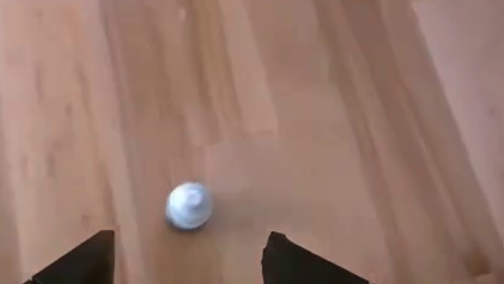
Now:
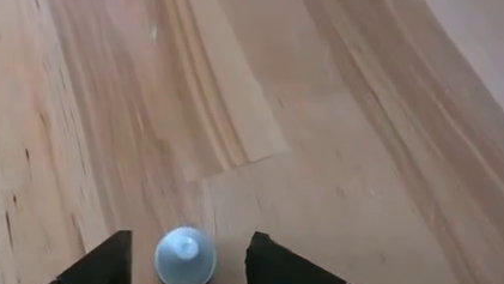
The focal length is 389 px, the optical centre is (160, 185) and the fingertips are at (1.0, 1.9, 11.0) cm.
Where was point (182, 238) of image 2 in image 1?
[189, 191]
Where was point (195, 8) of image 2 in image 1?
out of view
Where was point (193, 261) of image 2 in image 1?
[195, 207]
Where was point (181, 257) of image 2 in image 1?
[186, 204]
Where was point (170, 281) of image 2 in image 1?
[176, 220]
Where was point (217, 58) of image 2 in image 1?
[232, 43]
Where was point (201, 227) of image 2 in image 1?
[204, 182]
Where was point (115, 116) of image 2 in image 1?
[142, 85]
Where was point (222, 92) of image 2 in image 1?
[232, 74]
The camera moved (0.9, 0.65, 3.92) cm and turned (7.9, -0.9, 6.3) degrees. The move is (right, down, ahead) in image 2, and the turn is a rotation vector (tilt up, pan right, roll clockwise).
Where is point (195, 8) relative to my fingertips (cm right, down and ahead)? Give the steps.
In image 1: out of view, so can't triangulate
Estimated depth: about 17.9 cm
Right of the camera = (x - centre x) * depth / focal length = (195 - 160) * 17.9 / 389 = 1.6 cm
Down from the camera = (y - centre y) * depth / focal length = (8 - 185) * 17.9 / 389 = -8.1 cm
Offset = (right, down, depth) - fingertips = (1.6, -8.1, 17.9) - (1.0, 1.9, 11.0) = (0.6, -10.0, 6.9) cm
Between the fingers? no
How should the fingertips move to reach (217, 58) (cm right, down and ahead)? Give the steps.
In image 1: (232, 43)
Lens distortion: small
Corrected for the turn = (232, 43) rotated by (-7.9, 0.9, -6.3) degrees = (223, 94)
Parallax in y = 94 - 58 = 36 px
Pixels from centre = 94 - 185 = -91 px
Depth = (focal length * move down - pixels from centre * move ahead) / parallax = (389 * 0.65 - (-91) * 3.92) / 36 = (252.85 - (-356.72)) / 36 = 609.57 / 36 = 16.9 cm
Right of the camera = (x - centre x) * depth / focal length = (217 - 160) * 16.9 / 389 = 2.5 cm
Down from the camera = (y - centre y) * depth / focal length = (58 - 185) * 16.9 / 389 = -5.5 cm
Offset = (right, down, depth) - fingertips = (2.5, -5.5, 16.9) - (1.0, 1.9, 11.0) = (1.5, -7.4, 5.9) cm
Between the fingers? no
